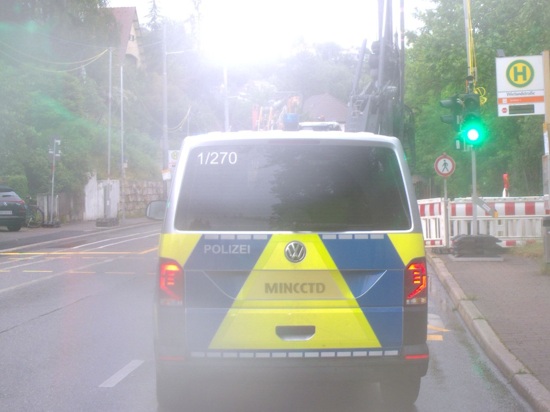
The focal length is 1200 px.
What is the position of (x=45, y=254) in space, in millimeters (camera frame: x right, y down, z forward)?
(-4880, 1032, 25712)

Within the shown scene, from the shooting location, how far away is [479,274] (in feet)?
61.4

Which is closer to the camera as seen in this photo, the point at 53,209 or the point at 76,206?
the point at 53,209

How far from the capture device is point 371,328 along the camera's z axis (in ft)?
24.9

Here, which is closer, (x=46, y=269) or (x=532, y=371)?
(x=532, y=371)

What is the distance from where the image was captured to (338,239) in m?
7.56

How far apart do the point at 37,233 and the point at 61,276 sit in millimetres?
16023

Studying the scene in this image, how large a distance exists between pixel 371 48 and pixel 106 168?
15.6m

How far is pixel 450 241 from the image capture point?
2400 cm

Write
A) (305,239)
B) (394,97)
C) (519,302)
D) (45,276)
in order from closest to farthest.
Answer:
1. (305,239)
2. (519,302)
3. (45,276)
4. (394,97)

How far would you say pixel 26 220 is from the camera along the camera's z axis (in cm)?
3644

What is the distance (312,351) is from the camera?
757cm

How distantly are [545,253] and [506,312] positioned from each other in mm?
9026

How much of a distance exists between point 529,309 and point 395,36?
4429cm

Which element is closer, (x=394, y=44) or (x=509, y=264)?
(x=509, y=264)

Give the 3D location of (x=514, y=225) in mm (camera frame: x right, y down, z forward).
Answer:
(4658, 387, 23362)

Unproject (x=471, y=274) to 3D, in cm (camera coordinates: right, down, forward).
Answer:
(308, 106, 1875)

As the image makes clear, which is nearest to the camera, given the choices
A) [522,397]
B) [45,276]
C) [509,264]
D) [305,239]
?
[305,239]

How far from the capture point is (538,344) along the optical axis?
11.1 meters

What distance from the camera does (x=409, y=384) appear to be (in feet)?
25.1

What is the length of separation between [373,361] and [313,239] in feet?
2.85

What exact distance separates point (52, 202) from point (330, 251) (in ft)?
111

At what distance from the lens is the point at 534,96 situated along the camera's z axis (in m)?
18.4
